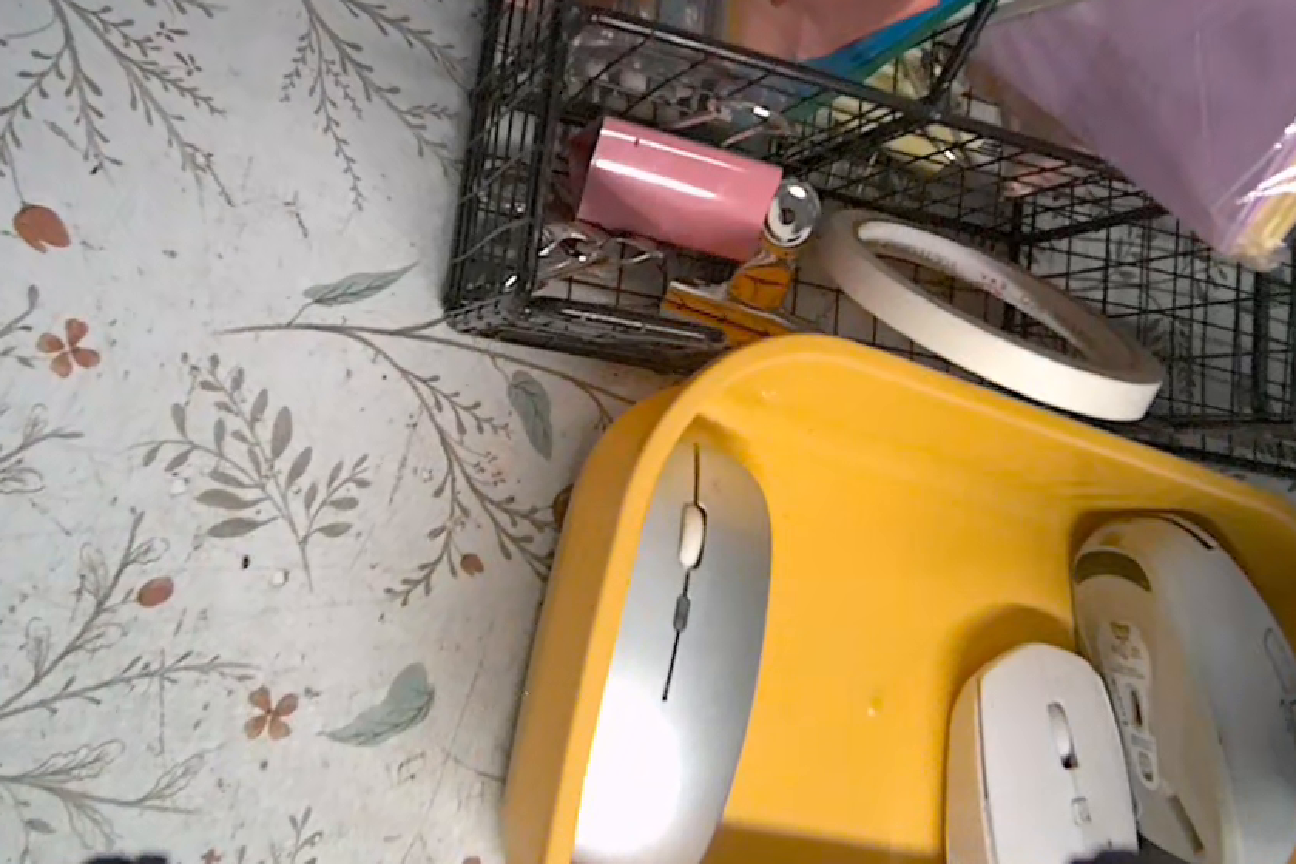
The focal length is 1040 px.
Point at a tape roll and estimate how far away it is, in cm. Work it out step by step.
Pixel: (1110, 380)
Edge pixels: (816, 231), (1153, 400)
Span in the image = √((1153 - 816)² + (400 - 231)²) = 377 px
Physical span ≈ 8.8 cm
Depth = focal length × physical span / span in the image = 1040 × 8.8 / 377 = 24.3 cm
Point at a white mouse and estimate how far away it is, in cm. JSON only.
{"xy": [676, 701], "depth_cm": 25.4}
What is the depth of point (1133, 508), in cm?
32.2
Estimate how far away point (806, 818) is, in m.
0.297
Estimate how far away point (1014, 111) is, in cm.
28.3
